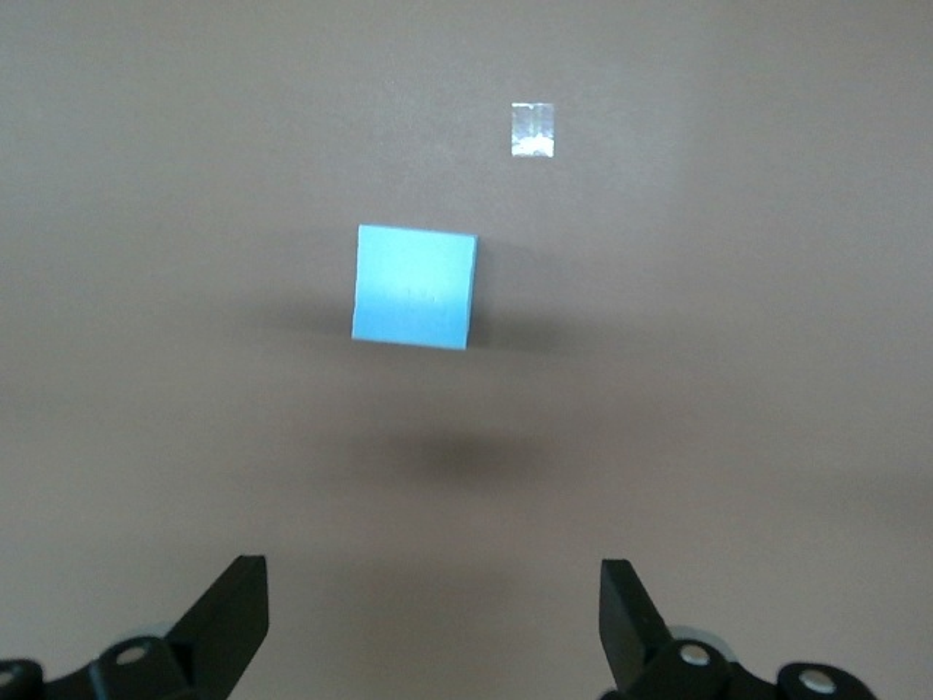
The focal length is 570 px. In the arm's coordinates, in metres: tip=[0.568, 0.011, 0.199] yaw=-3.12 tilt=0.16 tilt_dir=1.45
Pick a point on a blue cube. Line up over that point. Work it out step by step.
Blue cube: pixel (414, 286)
Going straight down, the gripper lands at: (462, 372)
Error right in the image ≈ -0.022 m
Error up in the image ≈ 0.063 m
Image right, in the arm's axes = (cos(yaw), sin(yaw)) = (cos(-3.12), sin(-3.12)) = (-1.000, -0.022)
Image up, in the arm's axes = (-sin(yaw), cos(yaw)) = (0.022, -1.000)
Move = error right · image right + error up · image up = -0.022 · (-1.000, -0.022) + 0.063 · (0.022, -1.000) = (0.023, -0.063) m
Target = tip + move = (0.568, 0.011) + (0.023, -0.063) = (0.591, -0.052) m
Distance to move = √(0.023² + (-0.063)²) = 0.067 m
Lined up before the move (within 0.02 m)? 0.067 ≥ 0.02, so no
